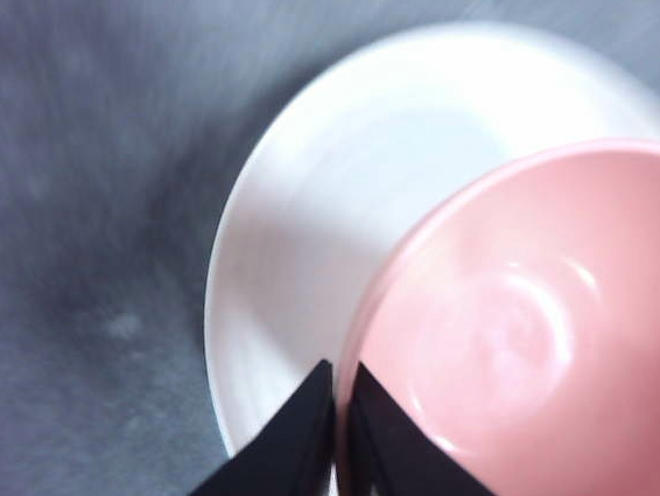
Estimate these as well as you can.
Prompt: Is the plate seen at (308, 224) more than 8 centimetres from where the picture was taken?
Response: yes

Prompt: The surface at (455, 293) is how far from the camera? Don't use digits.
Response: seventeen centimetres

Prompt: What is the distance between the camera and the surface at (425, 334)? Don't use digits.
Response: seventeen centimetres

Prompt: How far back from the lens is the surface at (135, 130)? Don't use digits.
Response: eighteen centimetres

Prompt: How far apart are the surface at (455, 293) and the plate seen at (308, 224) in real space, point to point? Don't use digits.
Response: five centimetres

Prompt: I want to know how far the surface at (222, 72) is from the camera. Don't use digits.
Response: eighteen centimetres

